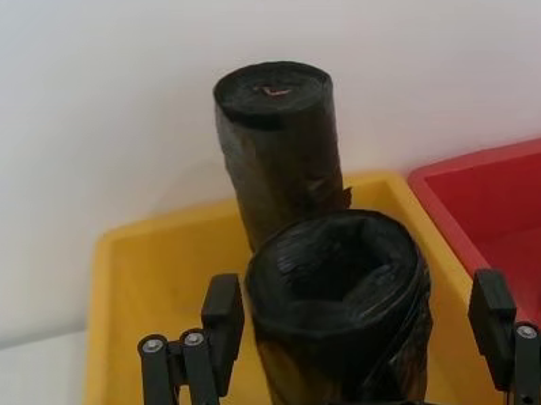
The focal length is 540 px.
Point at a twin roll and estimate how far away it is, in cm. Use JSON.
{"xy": [275, 133], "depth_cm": 19.4}
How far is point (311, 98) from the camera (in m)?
0.203
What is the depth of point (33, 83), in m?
0.242
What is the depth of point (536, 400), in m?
0.136
